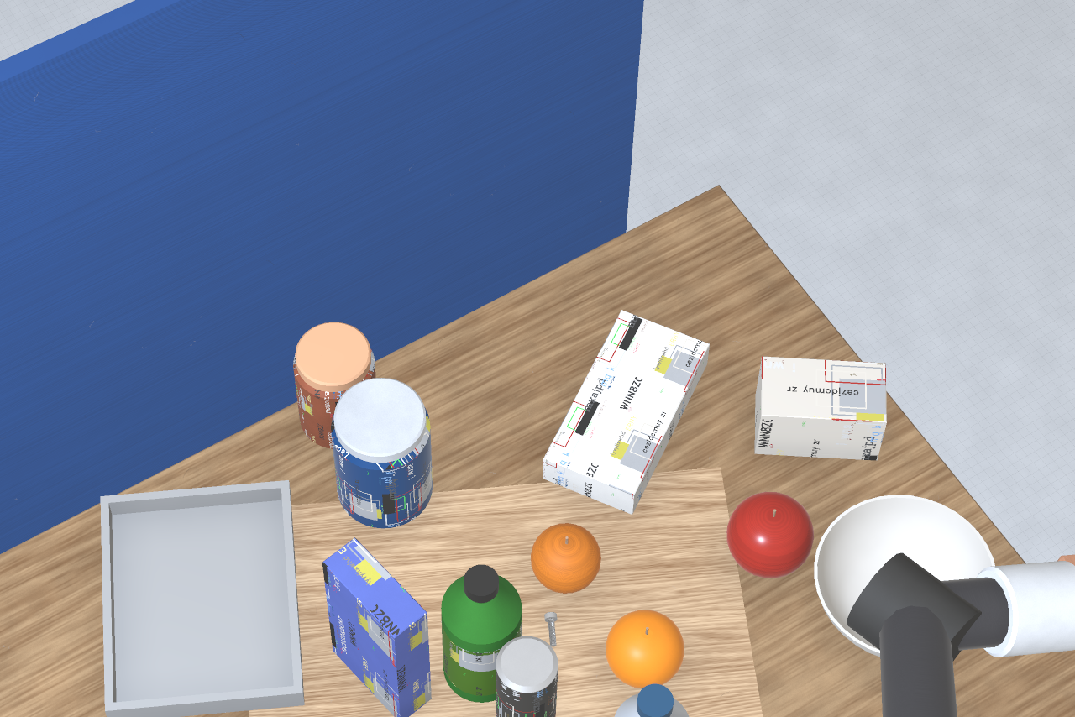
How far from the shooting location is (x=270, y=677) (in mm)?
2335

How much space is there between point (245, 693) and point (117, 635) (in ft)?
0.464

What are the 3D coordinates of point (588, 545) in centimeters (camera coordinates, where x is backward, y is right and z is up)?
(-235.2, 4.6, -16.9)

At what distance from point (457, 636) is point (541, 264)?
0.768 meters

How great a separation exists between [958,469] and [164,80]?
1.358 metres

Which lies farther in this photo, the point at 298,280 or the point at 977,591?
the point at 298,280

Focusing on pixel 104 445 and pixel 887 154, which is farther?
pixel 887 154

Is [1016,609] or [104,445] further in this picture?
[104,445]

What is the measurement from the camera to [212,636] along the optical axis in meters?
2.355

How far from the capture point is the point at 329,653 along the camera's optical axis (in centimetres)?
235.1

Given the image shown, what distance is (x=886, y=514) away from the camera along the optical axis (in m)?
2.390

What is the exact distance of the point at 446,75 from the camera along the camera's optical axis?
2520 mm

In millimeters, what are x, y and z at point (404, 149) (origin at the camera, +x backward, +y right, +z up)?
(-2578, -132, 207)

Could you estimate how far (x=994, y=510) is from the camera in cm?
323.1

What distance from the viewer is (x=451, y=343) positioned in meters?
2.529

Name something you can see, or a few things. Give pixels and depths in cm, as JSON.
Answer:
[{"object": "tray", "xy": [200, 601], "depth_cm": 237.3}, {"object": "bolt", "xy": [551, 621], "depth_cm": 236.2}]

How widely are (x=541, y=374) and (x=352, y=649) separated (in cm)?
36.5

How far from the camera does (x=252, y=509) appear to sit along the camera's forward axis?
2.425 m
